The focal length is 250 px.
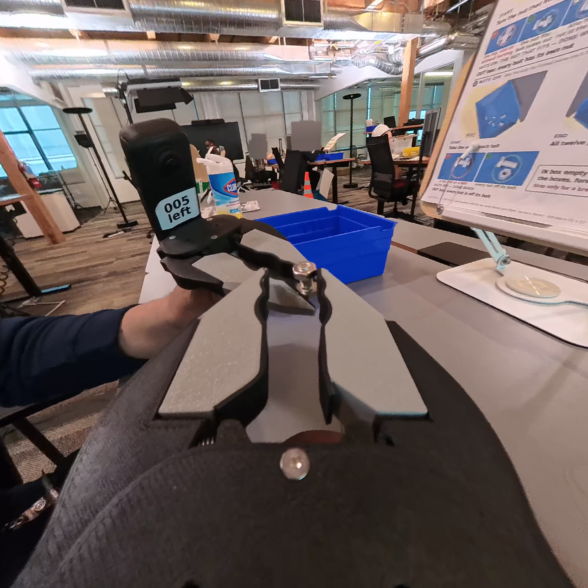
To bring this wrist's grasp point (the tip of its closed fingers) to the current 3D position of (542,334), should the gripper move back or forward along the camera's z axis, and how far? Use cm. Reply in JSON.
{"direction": "forward", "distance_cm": 15.5}

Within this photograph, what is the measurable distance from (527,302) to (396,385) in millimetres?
424

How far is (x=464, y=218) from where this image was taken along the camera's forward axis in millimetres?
340

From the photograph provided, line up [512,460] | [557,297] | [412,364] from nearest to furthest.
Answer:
[412,364] → [512,460] → [557,297]

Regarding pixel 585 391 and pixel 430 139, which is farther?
pixel 430 139

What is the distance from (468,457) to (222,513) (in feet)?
0.171

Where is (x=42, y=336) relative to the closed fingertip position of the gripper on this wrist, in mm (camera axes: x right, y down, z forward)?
(-287, 63, 129)

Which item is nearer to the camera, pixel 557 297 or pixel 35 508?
pixel 35 508

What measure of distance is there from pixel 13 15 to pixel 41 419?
4554 millimetres

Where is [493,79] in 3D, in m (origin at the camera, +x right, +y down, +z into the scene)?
(0.261, -0.282, 0.324)

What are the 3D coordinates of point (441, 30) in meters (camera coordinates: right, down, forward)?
(2.726, -4.882, 4.570)

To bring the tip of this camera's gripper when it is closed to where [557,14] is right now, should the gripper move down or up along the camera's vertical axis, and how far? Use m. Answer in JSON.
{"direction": "up", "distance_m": 0.285}

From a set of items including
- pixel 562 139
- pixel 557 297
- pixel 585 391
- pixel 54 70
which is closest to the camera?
pixel 585 391

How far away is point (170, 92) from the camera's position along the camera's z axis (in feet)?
4.365

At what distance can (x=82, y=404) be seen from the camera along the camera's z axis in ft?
4.042

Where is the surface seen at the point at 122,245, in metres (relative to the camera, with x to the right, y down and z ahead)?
(-2.517, -0.707, 3.618)

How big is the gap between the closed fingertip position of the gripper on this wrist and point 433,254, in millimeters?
502

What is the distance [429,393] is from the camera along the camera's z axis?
0.068 metres

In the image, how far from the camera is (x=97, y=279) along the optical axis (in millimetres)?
2616

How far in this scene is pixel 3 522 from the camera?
0.250m

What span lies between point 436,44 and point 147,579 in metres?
7.561

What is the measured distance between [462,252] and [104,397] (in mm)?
1637

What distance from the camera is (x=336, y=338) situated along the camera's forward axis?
3.39 inches

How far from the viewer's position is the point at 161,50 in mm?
4358

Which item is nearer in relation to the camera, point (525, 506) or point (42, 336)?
point (525, 506)

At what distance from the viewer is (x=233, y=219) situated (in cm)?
23.5

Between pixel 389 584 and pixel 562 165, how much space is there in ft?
1.294
